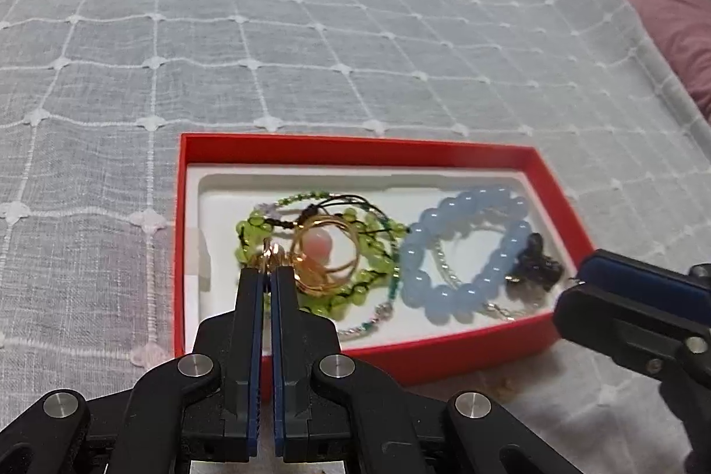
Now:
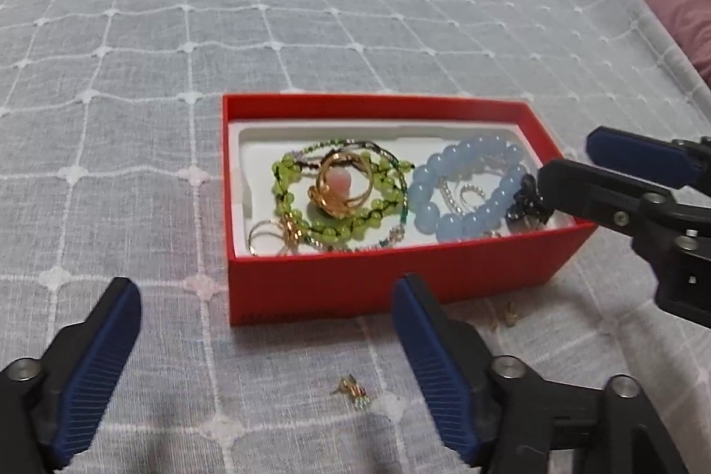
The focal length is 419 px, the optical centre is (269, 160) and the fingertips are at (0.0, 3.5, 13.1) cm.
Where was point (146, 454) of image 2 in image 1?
out of view
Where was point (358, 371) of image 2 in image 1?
[331, 467]
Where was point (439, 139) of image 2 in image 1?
[436, 190]
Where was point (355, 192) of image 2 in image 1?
[337, 261]
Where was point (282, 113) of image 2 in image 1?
[253, 156]
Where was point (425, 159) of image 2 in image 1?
[418, 215]
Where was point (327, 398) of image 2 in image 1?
out of view
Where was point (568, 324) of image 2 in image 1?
[566, 396]
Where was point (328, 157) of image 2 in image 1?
[306, 214]
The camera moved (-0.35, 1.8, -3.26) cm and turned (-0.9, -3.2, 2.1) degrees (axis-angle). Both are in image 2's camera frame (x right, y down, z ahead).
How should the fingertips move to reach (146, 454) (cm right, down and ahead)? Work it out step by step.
Same point in image 1: out of view, so can't triangulate
Estimated depth ~ 11.8 cm
Right of the camera ~ -4.4 cm
Down from the camera ~ 10.5 cm
From the fingertips = (right, down, depth) - fingertips = (-4.4, 10.5, 11.8) - (0.0, 3.5, 13.1) = (-4.4, 7.0, -1.3) cm
If I closed now, would that point be between the fingertips? no
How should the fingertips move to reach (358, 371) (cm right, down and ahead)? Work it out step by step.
Same point in image 1: (331, 467)
Lens distortion: too large to triangulate
Estimated depth ~ 15.1 cm
Right of the camera ~ 3.6 cm
Down from the camera ~ 8.5 cm
From the fingertips = (right, down, depth) - fingertips = (3.6, 8.5, 15.1) - (0.0, 3.5, 13.1) = (3.6, 5.0, 2.0) cm
If I closed now, would that point be between the fingertips? no
